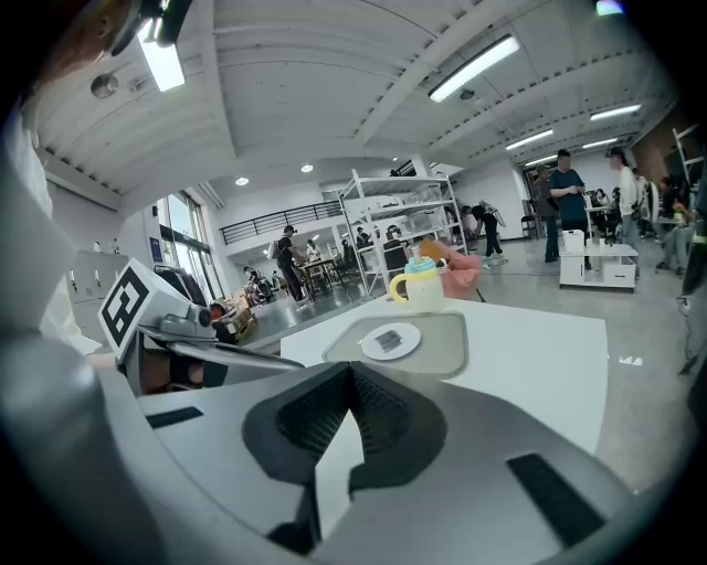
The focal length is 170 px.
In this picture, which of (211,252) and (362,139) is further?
(211,252)

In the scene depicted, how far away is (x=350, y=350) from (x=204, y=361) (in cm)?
39.4

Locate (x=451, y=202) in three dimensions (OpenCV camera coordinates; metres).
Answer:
(1.737, -1.355, 2.522)

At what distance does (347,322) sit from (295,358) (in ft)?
0.767

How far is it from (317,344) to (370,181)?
6.765 ft

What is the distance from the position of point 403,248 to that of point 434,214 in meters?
2.153

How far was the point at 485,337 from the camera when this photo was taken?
30.2cm

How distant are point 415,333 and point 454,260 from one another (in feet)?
5.966

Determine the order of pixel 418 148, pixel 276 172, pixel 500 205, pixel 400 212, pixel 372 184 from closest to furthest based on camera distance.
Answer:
pixel 372 184, pixel 400 212, pixel 418 148, pixel 500 205, pixel 276 172

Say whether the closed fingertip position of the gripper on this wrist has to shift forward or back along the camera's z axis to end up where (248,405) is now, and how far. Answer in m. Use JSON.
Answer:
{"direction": "back", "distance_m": 0.059}

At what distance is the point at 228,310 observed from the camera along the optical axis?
2372mm

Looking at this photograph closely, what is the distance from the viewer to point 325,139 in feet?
6.991

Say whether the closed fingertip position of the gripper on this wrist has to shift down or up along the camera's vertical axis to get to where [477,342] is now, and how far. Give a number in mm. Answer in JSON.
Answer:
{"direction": "down", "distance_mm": 83}

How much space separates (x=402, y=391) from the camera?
6.5cm

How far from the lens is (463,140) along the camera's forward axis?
2.676 metres

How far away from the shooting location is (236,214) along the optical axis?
478.7 cm

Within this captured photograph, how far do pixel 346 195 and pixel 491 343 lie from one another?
240.9 centimetres

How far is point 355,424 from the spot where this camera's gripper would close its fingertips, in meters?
0.209

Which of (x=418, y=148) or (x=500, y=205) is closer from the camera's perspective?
(x=418, y=148)

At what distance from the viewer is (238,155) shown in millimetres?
1647

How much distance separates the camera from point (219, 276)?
193.21 inches

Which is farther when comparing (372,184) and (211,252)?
(211,252)

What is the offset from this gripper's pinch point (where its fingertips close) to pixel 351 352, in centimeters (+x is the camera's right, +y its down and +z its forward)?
(0.6, 14.2, 31.7)

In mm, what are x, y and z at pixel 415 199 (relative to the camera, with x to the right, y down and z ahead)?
(1060, -1340, 2519)

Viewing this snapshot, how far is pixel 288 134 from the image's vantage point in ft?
5.910

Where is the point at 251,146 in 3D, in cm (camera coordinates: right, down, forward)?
(-136.7, -181.3, 169.3)

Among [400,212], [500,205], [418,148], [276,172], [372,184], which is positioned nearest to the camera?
[372,184]
